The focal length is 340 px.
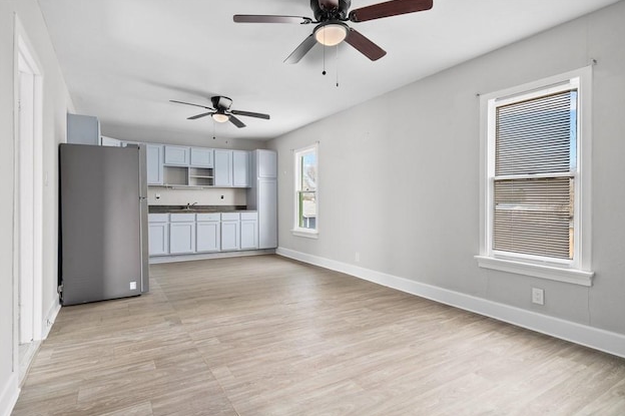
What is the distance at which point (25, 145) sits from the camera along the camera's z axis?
2.73 m

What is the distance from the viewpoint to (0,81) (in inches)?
71.2

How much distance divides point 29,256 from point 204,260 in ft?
14.4

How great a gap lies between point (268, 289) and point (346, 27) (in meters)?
3.34

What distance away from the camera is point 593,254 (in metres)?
2.74

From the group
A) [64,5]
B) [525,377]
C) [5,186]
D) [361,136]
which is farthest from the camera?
[361,136]

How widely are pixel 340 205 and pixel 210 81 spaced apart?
2.77 metres

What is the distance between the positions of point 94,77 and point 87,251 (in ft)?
6.79

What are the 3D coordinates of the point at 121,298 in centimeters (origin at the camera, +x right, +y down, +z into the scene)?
(-235, 111, 422)

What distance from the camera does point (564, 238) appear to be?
298cm

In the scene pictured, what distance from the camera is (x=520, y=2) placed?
2.62 m

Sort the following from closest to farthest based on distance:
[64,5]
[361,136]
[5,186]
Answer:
1. [5,186]
2. [64,5]
3. [361,136]

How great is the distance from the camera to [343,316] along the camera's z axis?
11.5 feet

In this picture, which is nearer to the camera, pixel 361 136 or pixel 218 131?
pixel 361 136

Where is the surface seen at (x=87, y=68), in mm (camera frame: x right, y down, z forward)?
(-2529, -1566, 3857)

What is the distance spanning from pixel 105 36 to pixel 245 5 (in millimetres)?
1447

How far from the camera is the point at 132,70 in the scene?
392 cm

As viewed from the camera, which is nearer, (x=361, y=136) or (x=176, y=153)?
(x=361, y=136)

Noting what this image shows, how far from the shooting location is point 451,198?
390cm

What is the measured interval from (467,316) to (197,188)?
611 centimetres

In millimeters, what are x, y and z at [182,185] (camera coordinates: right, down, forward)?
(-2750, -468, 7263)

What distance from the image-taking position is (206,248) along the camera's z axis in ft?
23.5

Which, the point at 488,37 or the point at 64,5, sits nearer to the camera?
the point at 64,5
